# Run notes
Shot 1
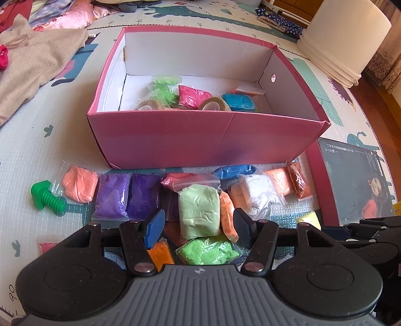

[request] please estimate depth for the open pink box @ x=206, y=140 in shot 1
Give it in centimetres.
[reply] approximately 19.9 centimeters
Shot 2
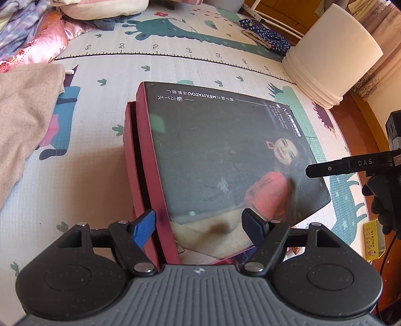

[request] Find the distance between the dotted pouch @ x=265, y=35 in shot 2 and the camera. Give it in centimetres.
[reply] approximately 76.6 centimeters
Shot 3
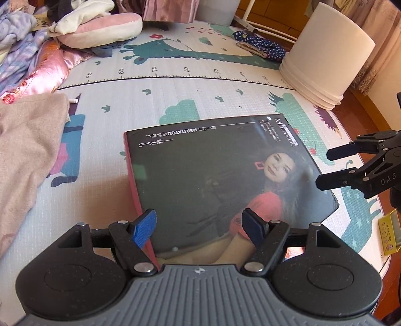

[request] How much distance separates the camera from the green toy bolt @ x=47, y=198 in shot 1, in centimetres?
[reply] approximately 17.7 centimeters
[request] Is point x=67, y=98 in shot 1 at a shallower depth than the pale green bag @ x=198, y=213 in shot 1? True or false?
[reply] false
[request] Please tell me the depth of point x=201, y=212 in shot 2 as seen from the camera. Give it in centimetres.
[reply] approximately 14.3 centimeters
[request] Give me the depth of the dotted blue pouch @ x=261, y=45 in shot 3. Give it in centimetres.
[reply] approximately 79.0 centimeters
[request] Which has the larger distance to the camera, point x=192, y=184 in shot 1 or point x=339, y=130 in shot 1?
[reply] point x=339, y=130 in shot 1
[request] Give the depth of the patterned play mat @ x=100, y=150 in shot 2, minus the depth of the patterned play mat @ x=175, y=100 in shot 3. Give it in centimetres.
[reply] -15.3 centimeters
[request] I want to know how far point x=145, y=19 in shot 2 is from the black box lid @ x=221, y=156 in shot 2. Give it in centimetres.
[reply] approximately 68.7 centimeters
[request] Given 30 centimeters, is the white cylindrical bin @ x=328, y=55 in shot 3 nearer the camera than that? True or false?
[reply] false
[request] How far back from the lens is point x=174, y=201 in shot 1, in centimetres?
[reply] approximately 20.9 centimeters
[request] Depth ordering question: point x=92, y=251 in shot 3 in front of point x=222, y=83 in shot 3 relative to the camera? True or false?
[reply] true
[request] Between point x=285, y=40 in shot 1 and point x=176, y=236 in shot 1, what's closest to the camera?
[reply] point x=176, y=236 in shot 1
